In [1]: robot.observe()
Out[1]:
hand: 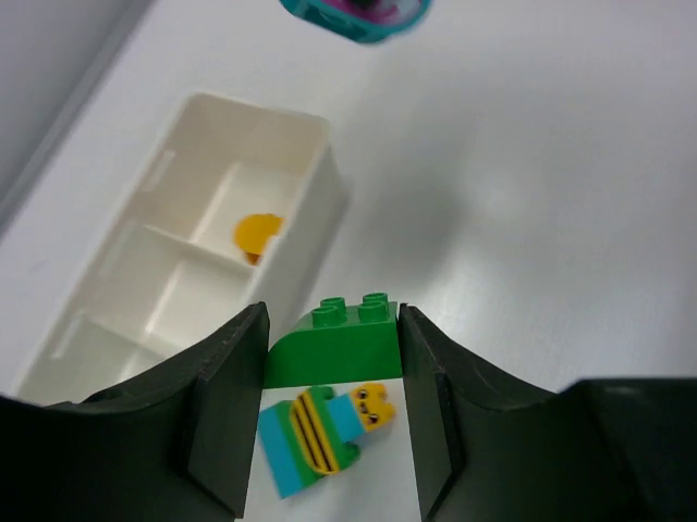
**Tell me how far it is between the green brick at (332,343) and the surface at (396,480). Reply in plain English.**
Somewhere around 23.1 centimetres.

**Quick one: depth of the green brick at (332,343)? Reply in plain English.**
The depth is 13.4 centimetres.

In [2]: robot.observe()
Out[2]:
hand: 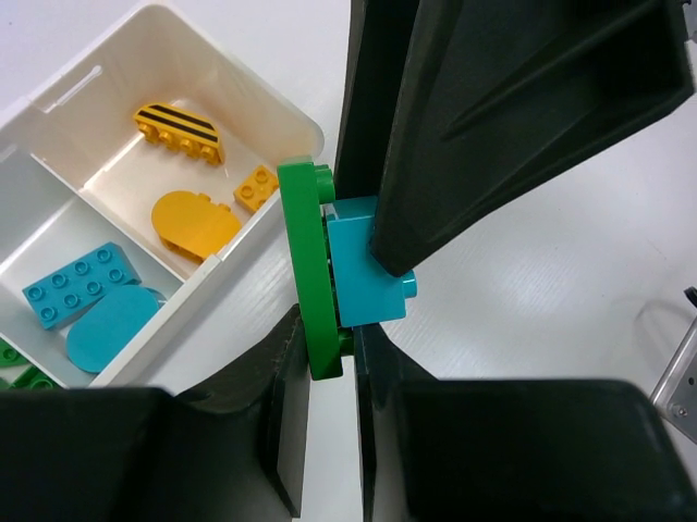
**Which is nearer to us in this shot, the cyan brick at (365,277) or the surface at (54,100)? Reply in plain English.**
It looks like the cyan brick at (365,277) is nearer.

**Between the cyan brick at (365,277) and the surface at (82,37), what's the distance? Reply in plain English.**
I get 36.0 centimetres.

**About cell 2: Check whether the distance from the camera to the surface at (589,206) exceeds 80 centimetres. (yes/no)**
no

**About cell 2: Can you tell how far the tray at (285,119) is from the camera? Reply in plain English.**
It's about 27.0 centimetres away.

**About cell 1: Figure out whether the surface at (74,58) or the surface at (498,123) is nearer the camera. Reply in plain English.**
That would be the surface at (498,123).

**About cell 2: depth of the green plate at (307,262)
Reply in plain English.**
11.6 centimetres or so.

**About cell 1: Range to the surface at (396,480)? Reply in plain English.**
The surface at (396,480) sits about 31.6 centimetres away.

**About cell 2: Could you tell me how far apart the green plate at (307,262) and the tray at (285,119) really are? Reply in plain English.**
Approximately 18.1 centimetres.

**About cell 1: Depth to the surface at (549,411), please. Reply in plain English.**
Its depth is about 4.1 centimetres.

